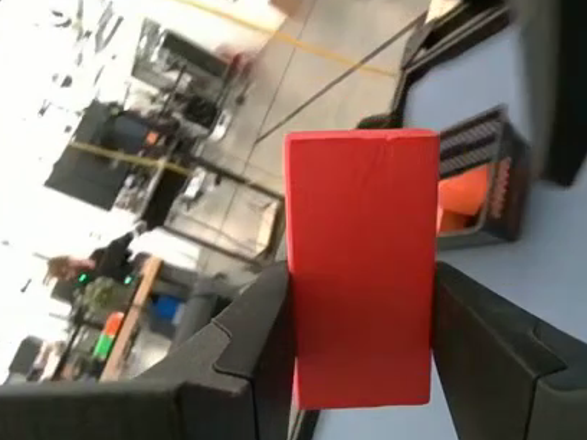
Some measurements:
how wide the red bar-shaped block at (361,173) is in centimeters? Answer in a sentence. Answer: The red bar-shaped block at (361,173) is approximately 3.1 cm in width.
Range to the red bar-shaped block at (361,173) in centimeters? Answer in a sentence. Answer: From the viewpoint of this photo, the red bar-shaped block at (361,173) is 9.4 cm away.
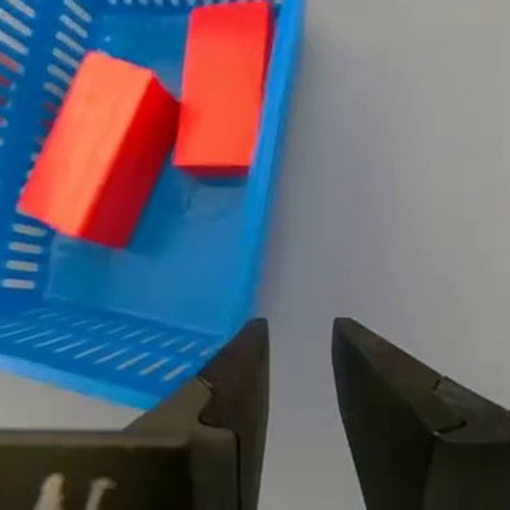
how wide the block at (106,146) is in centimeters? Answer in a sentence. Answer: The block at (106,146) is approximately 4.0 cm in width.
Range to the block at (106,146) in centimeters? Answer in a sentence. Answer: From the viewpoint of this photo, the block at (106,146) is 15.3 cm away.
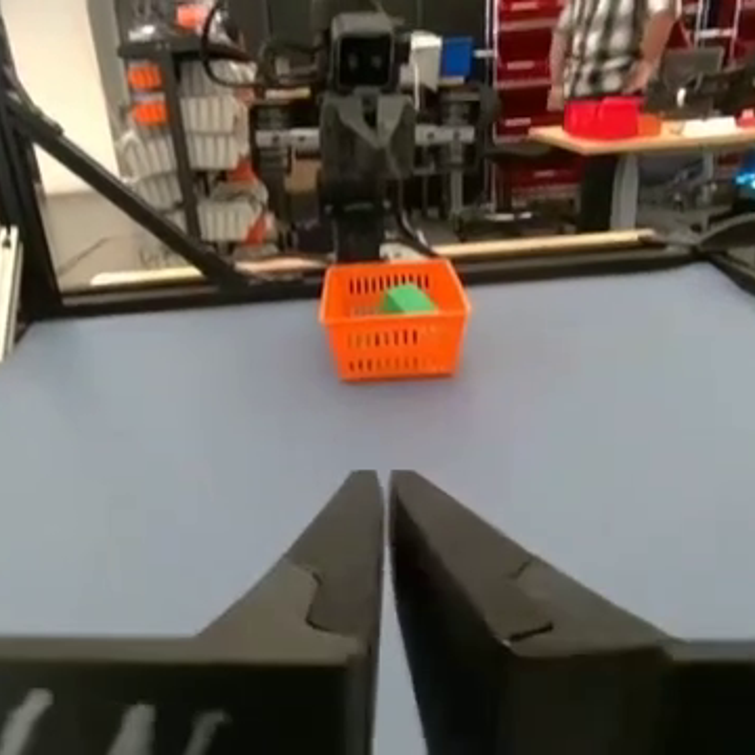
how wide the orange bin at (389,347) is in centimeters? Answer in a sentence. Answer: The orange bin at (389,347) is approximately 10.4 cm in width.
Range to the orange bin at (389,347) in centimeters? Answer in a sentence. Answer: From the viewpoint of this photo, the orange bin at (389,347) is 51.4 cm away.
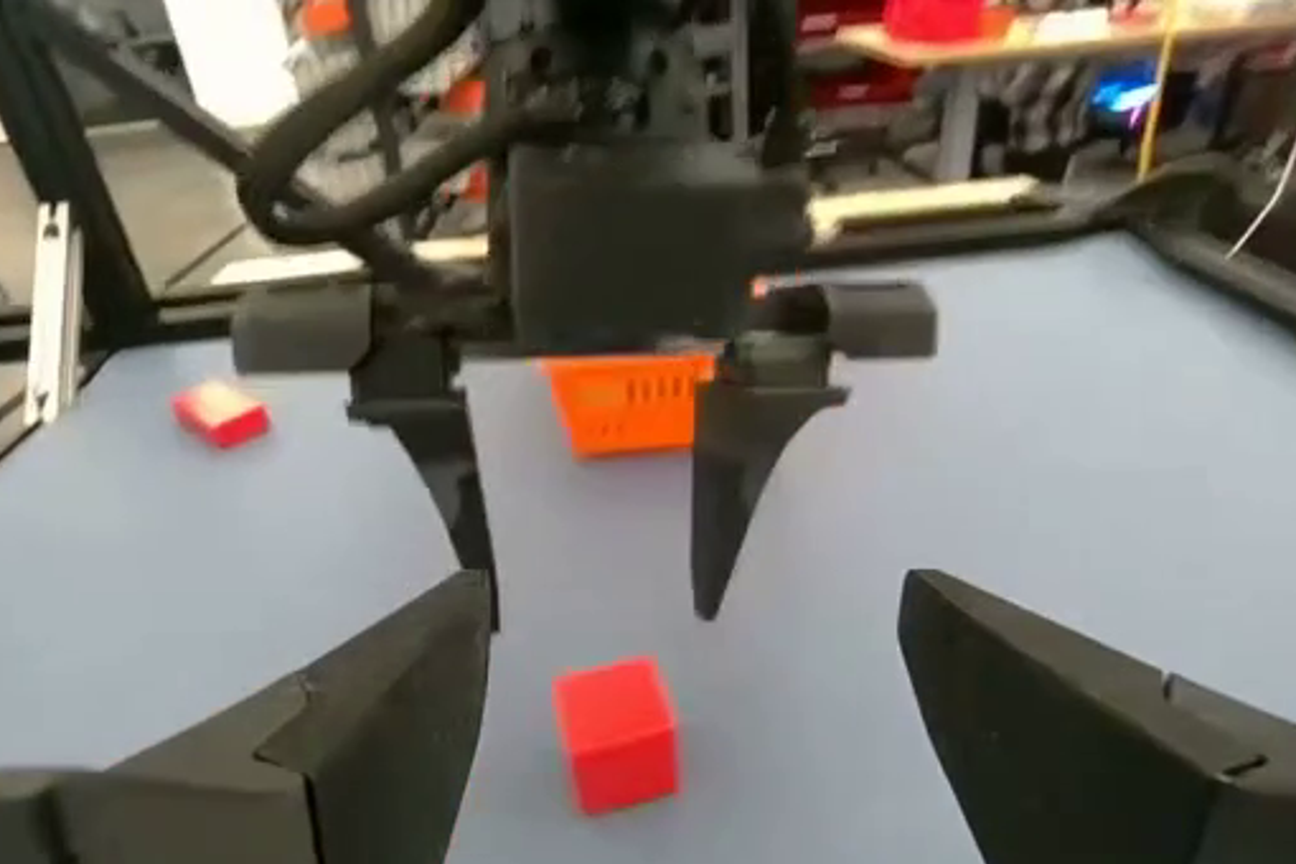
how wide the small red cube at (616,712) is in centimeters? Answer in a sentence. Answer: The small red cube at (616,712) is approximately 3.2 cm in width.
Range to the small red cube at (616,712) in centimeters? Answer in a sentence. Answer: From the viewpoint of this photo, the small red cube at (616,712) is 23.5 cm away.
